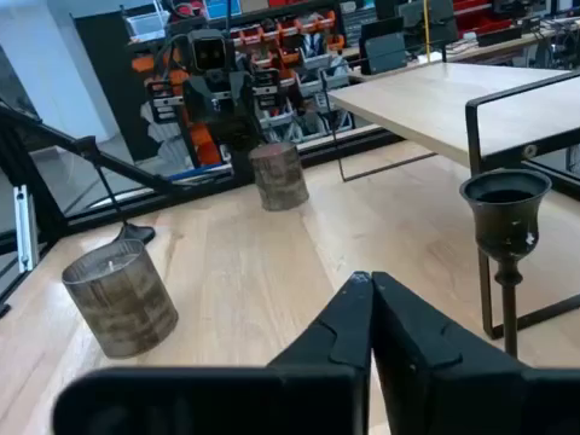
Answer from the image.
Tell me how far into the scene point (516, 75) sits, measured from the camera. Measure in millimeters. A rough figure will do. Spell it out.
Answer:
Four hundred seven millimetres
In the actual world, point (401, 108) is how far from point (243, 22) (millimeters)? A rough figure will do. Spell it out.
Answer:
Two thousand fifty-two millimetres
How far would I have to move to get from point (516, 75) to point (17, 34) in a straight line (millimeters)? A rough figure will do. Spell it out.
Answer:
Four thousand nine hundred sixty-seven millimetres
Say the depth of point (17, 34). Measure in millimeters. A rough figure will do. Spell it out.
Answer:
Four thousand eighty-five millimetres
